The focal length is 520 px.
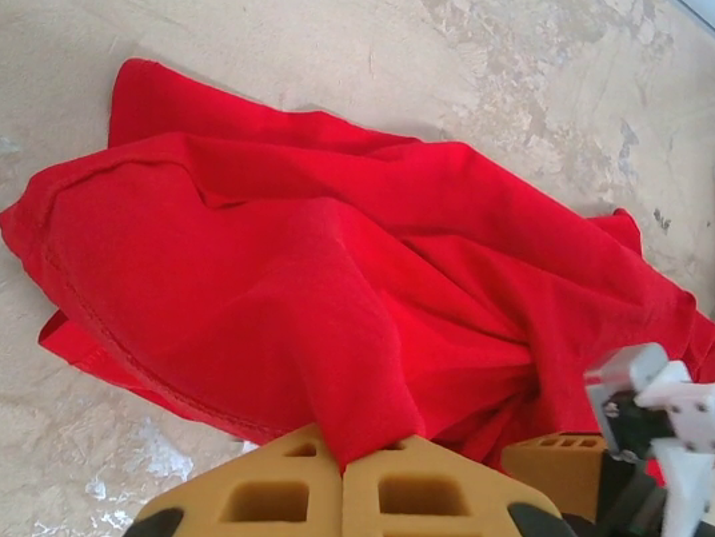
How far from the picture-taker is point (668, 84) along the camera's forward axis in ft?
1.87

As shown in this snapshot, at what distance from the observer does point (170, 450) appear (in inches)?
9.55

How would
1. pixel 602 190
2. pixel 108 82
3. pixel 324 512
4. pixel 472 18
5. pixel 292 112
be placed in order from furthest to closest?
pixel 602 190 → pixel 472 18 → pixel 292 112 → pixel 108 82 → pixel 324 512

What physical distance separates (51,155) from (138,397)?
116 mm

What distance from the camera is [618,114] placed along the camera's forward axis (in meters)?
0.51

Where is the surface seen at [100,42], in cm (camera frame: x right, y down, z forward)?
(-12.4, -10.9, 24.2)

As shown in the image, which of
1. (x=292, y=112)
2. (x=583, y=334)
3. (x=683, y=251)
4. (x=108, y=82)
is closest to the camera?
(x=108, y=82)

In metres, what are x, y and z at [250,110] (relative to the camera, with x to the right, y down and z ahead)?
(-0.056, -0.083, 0.268)

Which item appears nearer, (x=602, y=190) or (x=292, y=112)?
(x=292, y=112)

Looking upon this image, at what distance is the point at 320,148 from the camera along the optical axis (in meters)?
0.29

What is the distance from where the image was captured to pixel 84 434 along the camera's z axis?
0.22m

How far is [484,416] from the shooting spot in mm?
321

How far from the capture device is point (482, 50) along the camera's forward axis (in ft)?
1.32

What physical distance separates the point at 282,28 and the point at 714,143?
56.4 cm

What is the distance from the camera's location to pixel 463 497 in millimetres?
67

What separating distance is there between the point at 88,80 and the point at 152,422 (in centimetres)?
16.4

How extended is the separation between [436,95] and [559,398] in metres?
0.22

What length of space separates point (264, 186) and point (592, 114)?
0.36 meters

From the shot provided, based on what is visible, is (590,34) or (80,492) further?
(590,34)

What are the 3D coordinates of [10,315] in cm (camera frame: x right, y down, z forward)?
(-14.6, 2.0, 21.1)

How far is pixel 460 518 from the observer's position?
0.203 ft

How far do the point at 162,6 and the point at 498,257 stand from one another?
239mm
